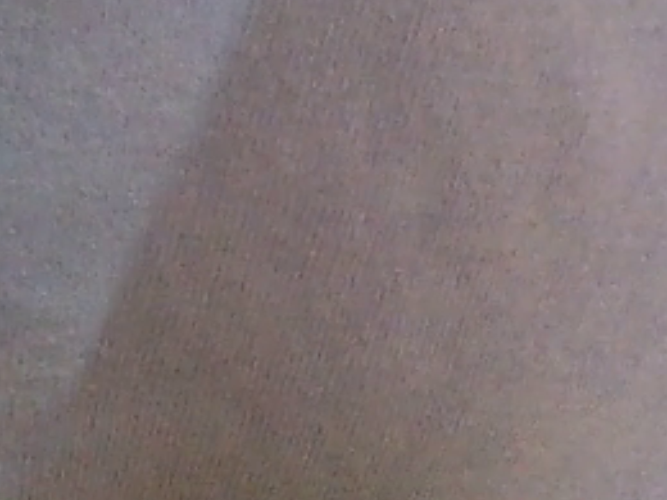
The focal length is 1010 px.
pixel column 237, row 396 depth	82 millimetres.
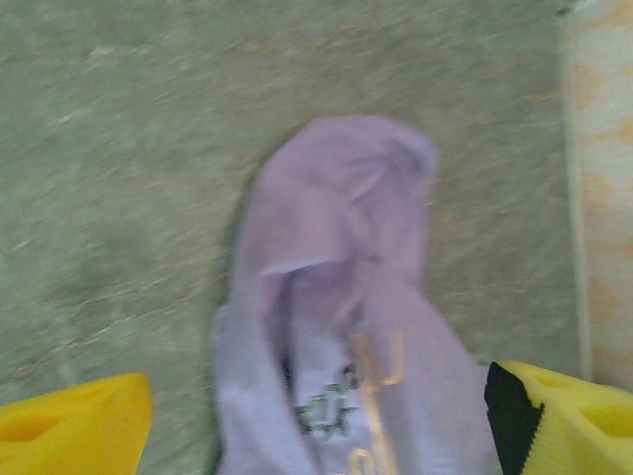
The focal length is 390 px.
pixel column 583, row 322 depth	444 millimetres.
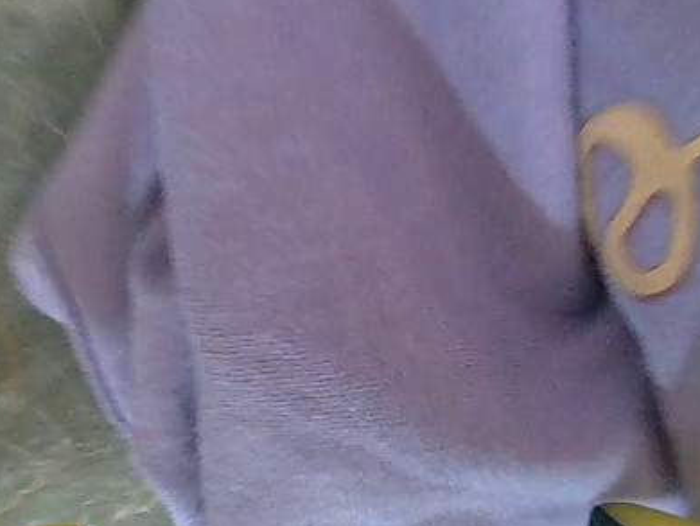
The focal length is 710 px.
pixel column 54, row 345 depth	106 millimetres.
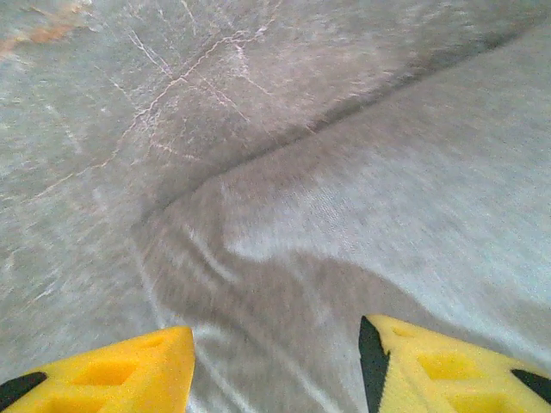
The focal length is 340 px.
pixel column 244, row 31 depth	142 millimetres.
